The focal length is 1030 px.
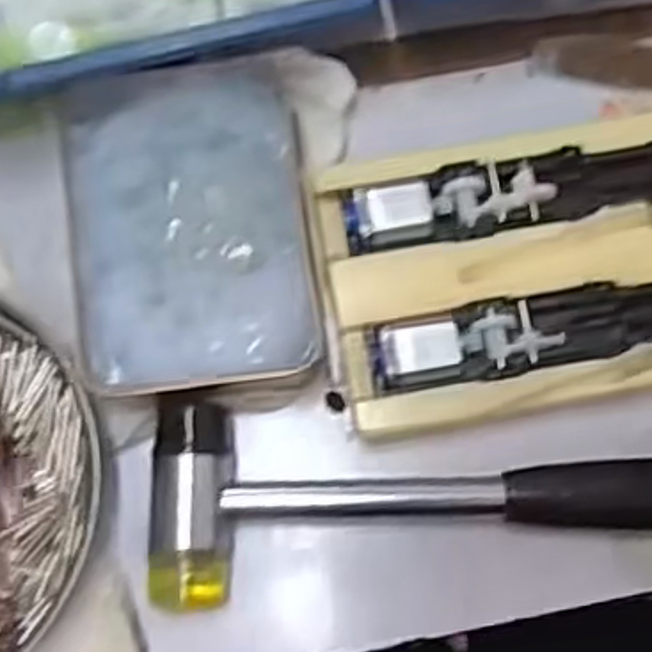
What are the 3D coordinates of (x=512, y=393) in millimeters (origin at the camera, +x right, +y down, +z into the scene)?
(58, 21, 317)

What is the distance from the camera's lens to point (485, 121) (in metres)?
0.36

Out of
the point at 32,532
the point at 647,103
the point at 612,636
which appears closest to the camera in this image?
the point at 32,532

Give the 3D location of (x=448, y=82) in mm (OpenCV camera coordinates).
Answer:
(44, -87, 361)

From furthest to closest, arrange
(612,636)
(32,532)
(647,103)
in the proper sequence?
(612,636) > (647,103) > (32,532)

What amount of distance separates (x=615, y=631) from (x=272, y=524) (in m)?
0.18

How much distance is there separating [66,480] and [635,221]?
0.20 m

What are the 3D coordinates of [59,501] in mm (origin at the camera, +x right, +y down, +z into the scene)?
(-81, 53, 321)

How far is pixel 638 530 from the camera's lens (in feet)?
1.06

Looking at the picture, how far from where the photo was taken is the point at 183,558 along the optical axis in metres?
0.31

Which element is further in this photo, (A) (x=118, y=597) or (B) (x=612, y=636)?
(B) (x=612, y=636)

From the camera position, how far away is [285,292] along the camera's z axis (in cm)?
33.0

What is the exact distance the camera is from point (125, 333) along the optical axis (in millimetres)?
326

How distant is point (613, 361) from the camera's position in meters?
0.32

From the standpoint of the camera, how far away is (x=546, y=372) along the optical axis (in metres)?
0.32

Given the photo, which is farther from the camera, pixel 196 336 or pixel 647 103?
pixel 647 103

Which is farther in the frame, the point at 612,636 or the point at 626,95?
the point at 612,636

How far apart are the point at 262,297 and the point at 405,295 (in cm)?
4.6

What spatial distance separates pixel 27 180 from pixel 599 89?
0.663ft

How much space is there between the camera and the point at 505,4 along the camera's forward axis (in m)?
0.36

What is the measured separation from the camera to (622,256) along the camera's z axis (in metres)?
0.32

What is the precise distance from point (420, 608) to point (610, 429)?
0.08 metres

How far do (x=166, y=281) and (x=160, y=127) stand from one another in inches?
2.07
